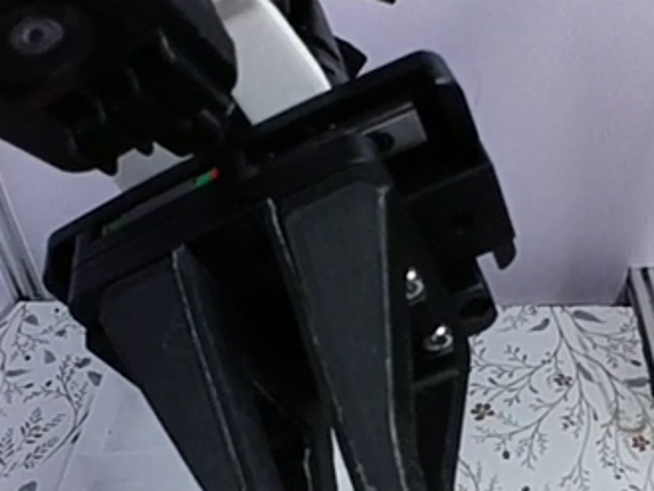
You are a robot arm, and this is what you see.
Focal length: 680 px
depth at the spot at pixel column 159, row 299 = 5 inches
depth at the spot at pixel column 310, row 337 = 4 inches
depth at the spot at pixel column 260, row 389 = 5 inches
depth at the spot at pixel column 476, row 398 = 21 inches
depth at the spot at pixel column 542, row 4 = 22 inches
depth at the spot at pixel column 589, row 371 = 21 inches
